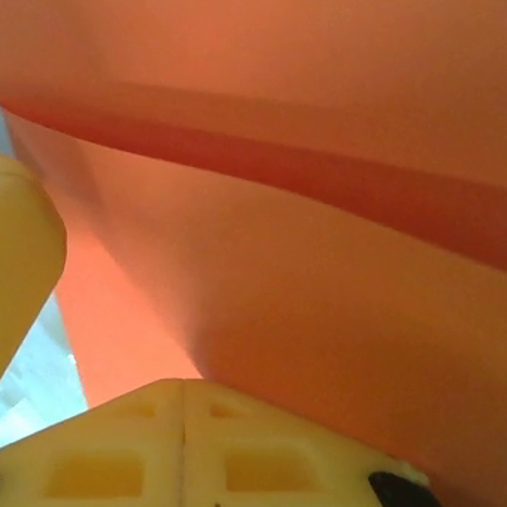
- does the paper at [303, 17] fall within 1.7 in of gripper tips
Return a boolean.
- False
